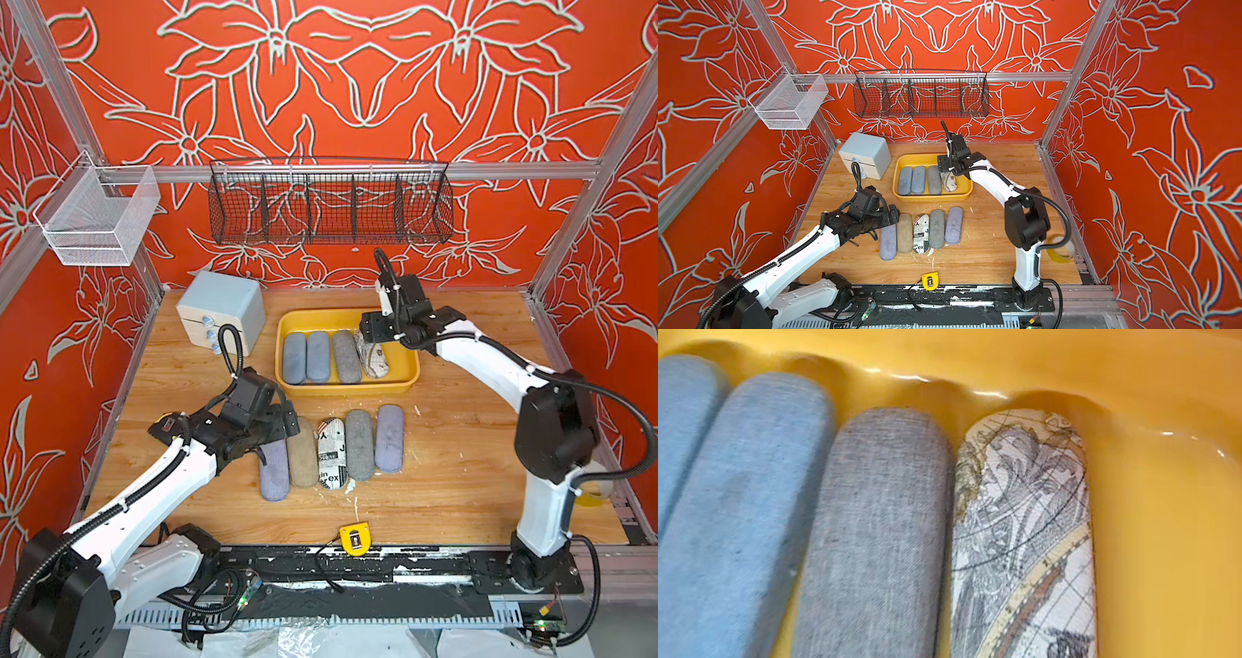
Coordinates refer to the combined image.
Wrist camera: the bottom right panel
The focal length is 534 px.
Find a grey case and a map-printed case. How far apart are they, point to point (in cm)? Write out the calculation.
Grey case: at (865, 606), depth ≈ 22.2 cm
Map-printed case: at (1023, 613), depth ≈ 21.2 cm
Offset in the image plane ≈ 6.4 cm
Depth offset = 22.2 - 21.2 = 1.0 cm
Total distance = √(offset in the image plane² + depth offset²) = √(6.4² + 1.0²) = 6.5 cm
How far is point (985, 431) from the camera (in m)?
0.24
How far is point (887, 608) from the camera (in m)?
0.22
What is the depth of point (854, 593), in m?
0.23
